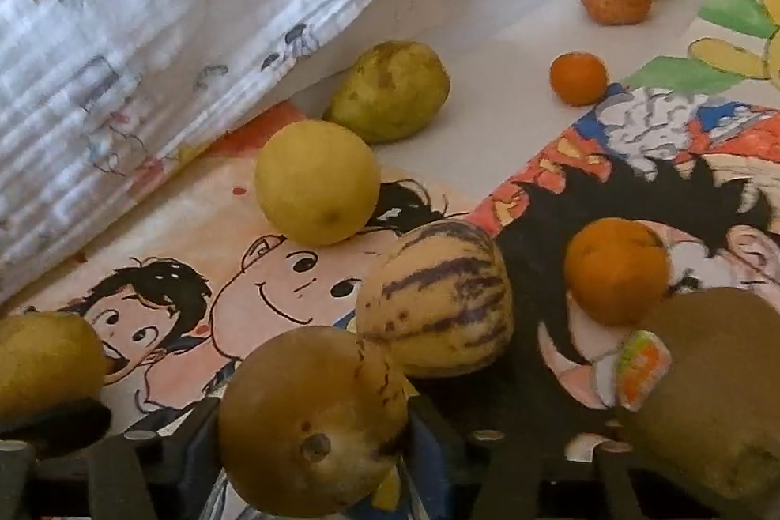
To place a cup beside the striped melon at (433, 300) on the side away from the brown pear at (310, 423), should it go left or right of the striped melon at (433, 300) in the image?

right

Suppose a leash fixed at the camera lets a toy go as far as the kiwi at (717, 396) at most. Could the toy get to the striped melon at (433, 300)?

no

To keep a tool well away from the brown pear at (310, 423), on which side of the kiwi at (717, 396) should it wait, right or left in the image?

right

Suppose the camera were aimed squarely at the kiwi at (717, 396). Which way, left or right, should it pan to center the striped melon at (433, 300)?

left

Moving straight at a fixed speed, which of the striped melon at (433, 300) or the kiwi at (717, 396) would take the camera more seconds to touch?

the striped melon

